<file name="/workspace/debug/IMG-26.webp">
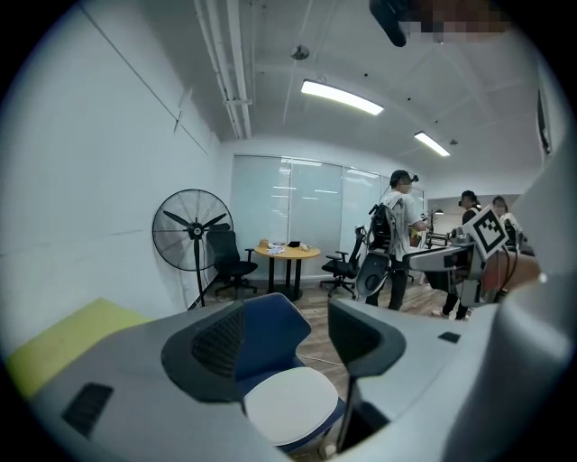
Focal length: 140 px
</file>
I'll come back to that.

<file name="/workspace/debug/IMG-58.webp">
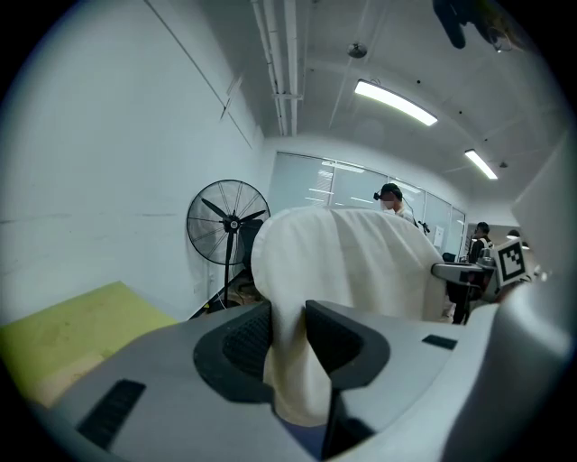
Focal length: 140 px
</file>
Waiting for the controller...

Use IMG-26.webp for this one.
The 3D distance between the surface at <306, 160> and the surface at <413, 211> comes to 217 centimetres.
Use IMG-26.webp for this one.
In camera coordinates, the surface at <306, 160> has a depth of 256 centimetres.
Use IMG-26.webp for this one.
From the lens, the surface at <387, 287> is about 233 centimetres away.
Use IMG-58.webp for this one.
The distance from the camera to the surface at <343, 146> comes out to 229 centimetres.
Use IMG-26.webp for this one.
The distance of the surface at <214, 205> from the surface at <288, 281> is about 180 centimetres.
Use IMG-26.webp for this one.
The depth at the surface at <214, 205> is 129 centimetres.
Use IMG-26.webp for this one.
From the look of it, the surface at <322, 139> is 256 centimetres from the camera.
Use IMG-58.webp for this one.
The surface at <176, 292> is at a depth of 91 centimetres.
